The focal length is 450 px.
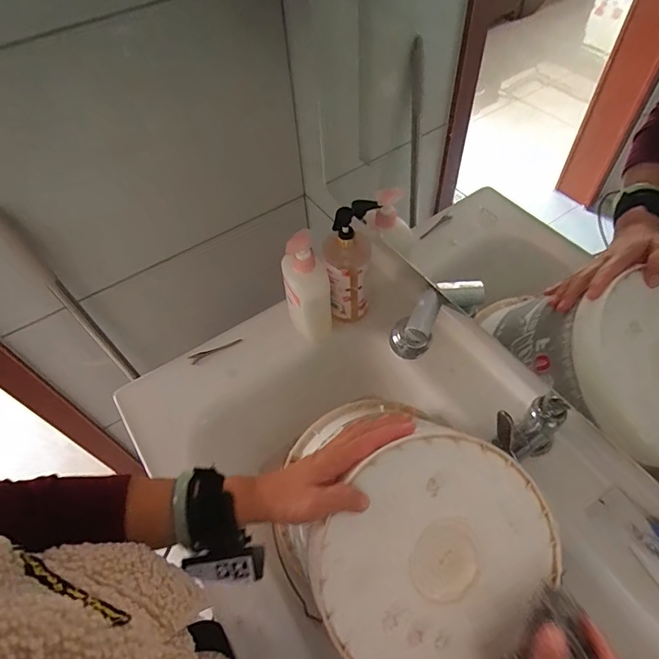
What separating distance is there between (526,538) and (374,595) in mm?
148

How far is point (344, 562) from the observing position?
1.278ft

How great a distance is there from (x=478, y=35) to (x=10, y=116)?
34.12 inches

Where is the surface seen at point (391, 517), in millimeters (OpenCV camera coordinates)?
(55, 168, 400)

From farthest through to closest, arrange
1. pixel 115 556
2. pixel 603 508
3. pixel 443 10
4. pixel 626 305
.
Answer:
pixel 443 10, pixel 603 508, pixel 626 305, pixel 115 556

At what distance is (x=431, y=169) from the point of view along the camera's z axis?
114.0cm

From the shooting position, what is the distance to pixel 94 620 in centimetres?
24.8

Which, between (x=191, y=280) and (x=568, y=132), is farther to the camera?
(x=568, y=132)

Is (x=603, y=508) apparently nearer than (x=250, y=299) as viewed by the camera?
Yes

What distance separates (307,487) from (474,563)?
16.6 cm

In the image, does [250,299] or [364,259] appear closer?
[364,259]

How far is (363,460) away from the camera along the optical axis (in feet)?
1.318

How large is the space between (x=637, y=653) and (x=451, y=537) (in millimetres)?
275

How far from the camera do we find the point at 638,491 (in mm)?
552

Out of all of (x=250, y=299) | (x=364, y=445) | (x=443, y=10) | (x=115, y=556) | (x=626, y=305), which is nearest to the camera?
(x=115, y=556)

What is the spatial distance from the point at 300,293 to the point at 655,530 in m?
0.523

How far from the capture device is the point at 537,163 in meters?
2.059

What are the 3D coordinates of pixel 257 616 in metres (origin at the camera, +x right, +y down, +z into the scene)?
(-0.081, 0.322, 0.503)

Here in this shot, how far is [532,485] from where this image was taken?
420 millimetres

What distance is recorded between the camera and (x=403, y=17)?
31.05 inches

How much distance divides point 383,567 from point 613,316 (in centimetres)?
35.3

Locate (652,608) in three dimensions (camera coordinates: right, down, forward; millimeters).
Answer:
(348, 301, 485)

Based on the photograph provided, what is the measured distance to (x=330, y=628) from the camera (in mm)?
381
